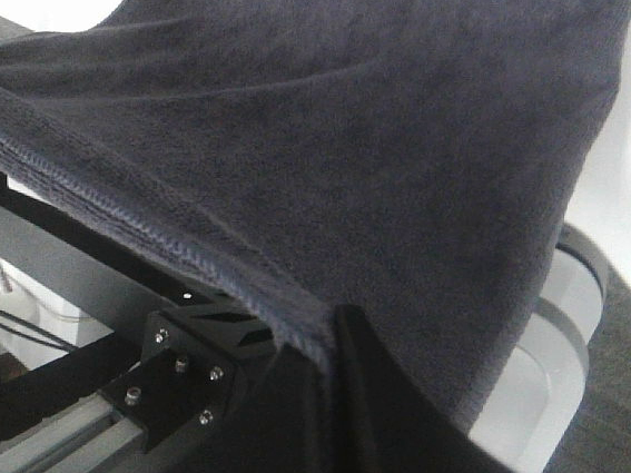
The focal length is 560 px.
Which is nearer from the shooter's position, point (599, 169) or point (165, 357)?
point (599, 169)

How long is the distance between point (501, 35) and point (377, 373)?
0.712 feet

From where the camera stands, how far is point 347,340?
10.2cm

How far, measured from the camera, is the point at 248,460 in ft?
0.223

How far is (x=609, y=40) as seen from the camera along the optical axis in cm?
24.0

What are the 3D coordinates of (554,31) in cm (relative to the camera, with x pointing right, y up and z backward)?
(10.9, 9.3, -24.8)

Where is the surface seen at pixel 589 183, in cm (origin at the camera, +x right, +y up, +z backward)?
(13.3, 2.6, -26.8)

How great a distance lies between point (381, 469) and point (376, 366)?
0.090 ft

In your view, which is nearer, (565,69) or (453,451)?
(453,451)

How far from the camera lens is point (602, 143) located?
260 mm

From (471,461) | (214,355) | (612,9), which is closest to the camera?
(471,461)

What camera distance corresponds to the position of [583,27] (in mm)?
243

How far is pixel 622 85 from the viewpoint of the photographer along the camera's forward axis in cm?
24.7

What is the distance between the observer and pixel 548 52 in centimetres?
24.9

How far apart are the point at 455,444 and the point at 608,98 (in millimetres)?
219

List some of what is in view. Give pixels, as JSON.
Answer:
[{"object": "towel", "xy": [363, 125]}]

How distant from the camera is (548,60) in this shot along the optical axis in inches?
9.78

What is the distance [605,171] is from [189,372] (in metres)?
0.266
